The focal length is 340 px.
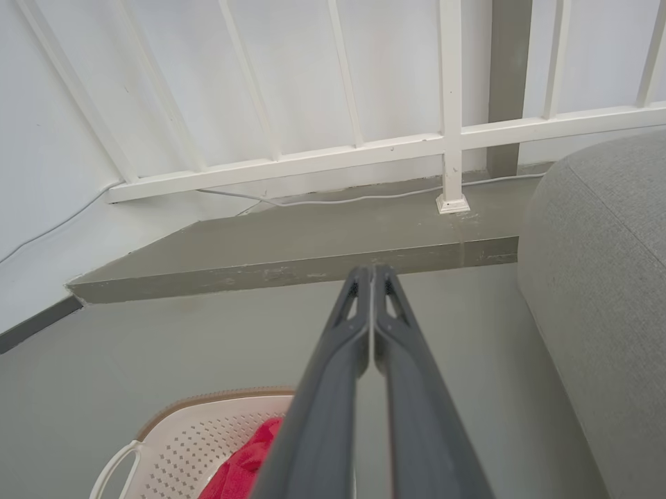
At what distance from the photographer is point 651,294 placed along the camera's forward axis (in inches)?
10.07

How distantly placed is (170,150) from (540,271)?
931mm

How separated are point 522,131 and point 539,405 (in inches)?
20.76

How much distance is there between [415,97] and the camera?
90.4cm

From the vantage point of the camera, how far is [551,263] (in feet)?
1.311

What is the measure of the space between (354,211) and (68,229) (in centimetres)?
72.2

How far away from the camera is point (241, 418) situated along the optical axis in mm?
477

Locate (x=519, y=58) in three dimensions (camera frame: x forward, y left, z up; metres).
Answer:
(0.763, -0.442, 0.454)

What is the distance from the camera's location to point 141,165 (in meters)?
0.918

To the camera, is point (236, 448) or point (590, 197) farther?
point (236, 448)

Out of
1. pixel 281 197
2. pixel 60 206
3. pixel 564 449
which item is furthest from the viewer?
pixel 281 197

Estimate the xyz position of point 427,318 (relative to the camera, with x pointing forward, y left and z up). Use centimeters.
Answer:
(65.0, -18.4, -13.5)

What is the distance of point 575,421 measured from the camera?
445 millimetres

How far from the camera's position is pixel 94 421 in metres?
0.653

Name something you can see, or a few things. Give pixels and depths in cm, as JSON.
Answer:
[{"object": "basket", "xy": [191, 430], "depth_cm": 48.0}]

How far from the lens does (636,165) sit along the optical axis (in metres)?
0.334

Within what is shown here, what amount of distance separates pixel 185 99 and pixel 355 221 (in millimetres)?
557

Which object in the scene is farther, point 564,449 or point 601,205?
point 564,449
